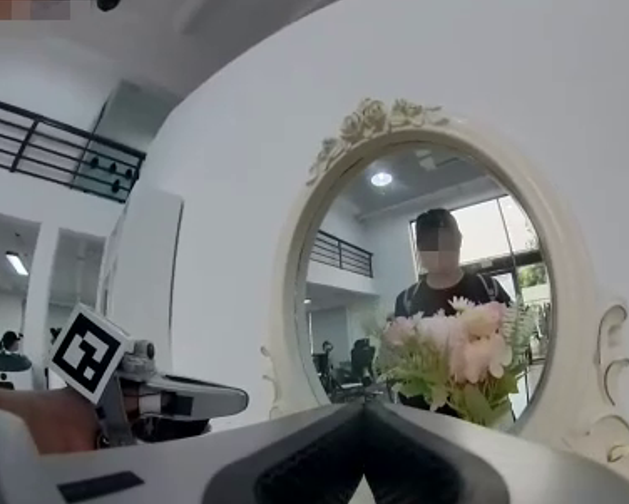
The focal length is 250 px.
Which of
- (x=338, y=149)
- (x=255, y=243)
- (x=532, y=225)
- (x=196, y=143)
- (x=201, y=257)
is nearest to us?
(x=532, y=225)

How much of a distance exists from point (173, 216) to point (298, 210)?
94.4 centimetres

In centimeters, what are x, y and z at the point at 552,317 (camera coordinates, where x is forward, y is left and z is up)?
(20.4, -27.0, -7.1)

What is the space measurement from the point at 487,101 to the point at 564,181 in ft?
0.629

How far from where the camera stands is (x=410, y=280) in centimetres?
37.5

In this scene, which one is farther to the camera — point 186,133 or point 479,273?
point 186,133

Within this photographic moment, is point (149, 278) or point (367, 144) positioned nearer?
point (367, 144)

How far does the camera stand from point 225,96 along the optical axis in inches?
51.71

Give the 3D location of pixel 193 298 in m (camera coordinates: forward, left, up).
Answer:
(0.921, 0.456, -0.166)

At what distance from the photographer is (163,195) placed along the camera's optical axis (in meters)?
1.188

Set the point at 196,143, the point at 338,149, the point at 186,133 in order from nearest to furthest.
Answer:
1. the point at 338,149
2. the point at 196,143
3. the point at 186,133

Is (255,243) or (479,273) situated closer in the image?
(479,273)

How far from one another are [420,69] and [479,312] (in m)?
0.502

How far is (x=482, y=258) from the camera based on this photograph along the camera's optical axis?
0.304 metres

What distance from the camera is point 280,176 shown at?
2.211 feet

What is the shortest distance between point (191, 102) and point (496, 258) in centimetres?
249.9

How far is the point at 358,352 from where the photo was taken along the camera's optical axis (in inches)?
15.86

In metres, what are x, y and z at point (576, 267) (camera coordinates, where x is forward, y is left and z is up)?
(0.193, -0.293, -0.010)

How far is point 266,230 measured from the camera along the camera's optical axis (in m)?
0.662

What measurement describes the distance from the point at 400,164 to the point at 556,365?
401 mm

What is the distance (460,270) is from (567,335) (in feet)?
0.551

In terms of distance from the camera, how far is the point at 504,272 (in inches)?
10.93

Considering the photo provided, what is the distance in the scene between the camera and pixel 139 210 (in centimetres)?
108.8
